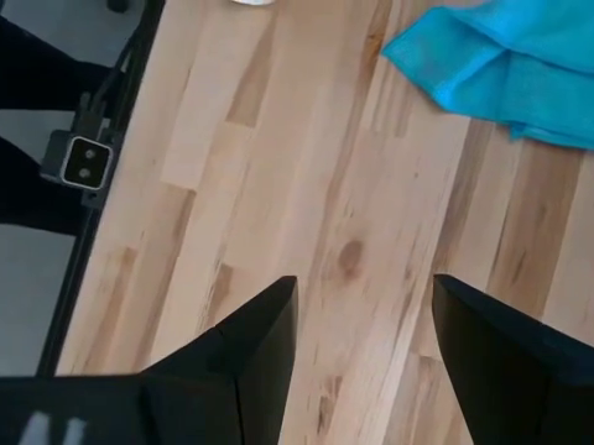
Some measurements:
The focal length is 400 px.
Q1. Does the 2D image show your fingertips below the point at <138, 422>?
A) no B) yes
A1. A)

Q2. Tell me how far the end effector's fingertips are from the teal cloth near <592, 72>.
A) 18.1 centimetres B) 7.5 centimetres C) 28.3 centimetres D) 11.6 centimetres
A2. C)

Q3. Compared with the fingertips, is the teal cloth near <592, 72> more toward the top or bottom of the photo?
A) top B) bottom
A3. A)

